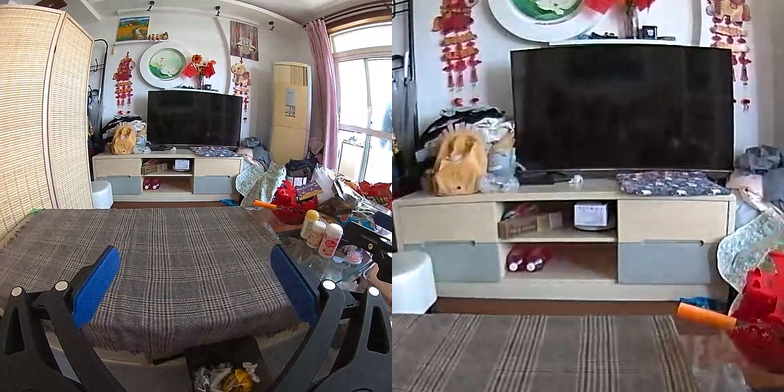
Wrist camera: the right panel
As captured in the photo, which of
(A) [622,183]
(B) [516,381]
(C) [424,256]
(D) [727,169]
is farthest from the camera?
(D) [727,169]

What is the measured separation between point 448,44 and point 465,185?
944 mm

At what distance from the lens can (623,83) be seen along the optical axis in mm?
2037

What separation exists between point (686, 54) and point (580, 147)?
712 mm

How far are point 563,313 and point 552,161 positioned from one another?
2.543 feet

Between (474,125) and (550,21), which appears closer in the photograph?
(474,125)

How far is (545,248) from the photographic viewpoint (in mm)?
2038

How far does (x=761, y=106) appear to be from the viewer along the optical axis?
213.1 centimetres

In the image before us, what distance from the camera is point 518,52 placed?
6.674ft

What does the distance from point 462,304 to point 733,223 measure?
122.2 centimetres

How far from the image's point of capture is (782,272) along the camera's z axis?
0.629 metres

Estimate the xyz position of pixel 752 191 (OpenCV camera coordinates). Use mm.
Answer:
(751, -47, 1855)

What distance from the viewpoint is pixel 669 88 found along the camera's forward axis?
202.8 cm

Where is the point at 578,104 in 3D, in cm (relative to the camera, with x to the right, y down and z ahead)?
(-4.2, -45.1, 206.5)

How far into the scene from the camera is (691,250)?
172.6 centimetres

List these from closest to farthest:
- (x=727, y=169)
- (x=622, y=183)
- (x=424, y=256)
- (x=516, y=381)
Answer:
1. (x=516, y=381)
2. (x=424, y=256)
3. (x=622, y=183)
4. (x=727, y=169)

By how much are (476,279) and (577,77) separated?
107.8 centimetres

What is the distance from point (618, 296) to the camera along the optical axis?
1.777m

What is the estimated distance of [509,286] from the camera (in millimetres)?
1807

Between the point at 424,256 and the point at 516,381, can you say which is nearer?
the point at 516,381

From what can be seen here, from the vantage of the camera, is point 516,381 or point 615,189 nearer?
point 516,381

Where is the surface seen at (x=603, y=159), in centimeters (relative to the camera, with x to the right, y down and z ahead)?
(7.6, -18.2, 210.1)

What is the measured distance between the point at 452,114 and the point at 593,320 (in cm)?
162.5
